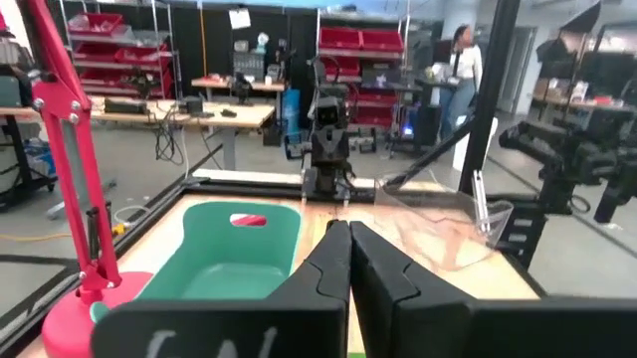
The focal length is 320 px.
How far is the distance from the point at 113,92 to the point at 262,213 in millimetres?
4812

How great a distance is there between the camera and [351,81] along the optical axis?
4659mm

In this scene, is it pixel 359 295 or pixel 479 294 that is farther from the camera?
pixel 479 294

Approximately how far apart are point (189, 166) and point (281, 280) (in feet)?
10.264

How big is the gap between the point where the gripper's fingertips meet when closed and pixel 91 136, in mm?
369

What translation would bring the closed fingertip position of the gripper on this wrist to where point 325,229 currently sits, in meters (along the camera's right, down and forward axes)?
(0.000, 0.083, 0.595)

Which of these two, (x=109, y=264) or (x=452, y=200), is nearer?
(x=109, y=264)

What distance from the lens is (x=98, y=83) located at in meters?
4.343

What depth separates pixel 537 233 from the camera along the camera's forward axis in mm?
842

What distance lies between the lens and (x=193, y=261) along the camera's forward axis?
1.648 feet

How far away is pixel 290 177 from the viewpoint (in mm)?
987

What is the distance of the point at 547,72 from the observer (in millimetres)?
3800

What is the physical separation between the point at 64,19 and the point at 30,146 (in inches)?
103.41

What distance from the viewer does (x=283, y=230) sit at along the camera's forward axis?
0.529 m

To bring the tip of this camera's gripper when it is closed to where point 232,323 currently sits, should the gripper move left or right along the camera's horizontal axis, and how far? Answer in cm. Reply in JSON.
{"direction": "left", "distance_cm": 2.0}

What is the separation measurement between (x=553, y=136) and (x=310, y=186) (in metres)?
0.649

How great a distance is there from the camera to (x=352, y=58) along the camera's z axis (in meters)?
4.599

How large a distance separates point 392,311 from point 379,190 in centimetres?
70.8

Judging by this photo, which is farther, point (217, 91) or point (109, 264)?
point (217, 91)

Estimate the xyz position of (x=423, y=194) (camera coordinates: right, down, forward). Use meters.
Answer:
(0.268, 0.032, 0.845)

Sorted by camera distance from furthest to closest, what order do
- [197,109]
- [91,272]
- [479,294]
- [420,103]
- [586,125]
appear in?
[420,103] > [197,109] > [586,125] > [479,294] > [91,272]

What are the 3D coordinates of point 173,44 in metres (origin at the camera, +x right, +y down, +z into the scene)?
(-2.064, -1.933, 4.472)

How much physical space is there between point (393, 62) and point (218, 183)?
14.094 ft

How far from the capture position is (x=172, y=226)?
26.60 inches

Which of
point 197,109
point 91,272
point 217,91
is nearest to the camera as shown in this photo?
point 91,272

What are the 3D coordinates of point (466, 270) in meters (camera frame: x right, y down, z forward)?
(0.265, 0.162, 0.586)

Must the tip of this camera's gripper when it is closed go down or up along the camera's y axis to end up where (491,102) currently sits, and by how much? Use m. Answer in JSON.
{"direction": "up", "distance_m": 0.201}
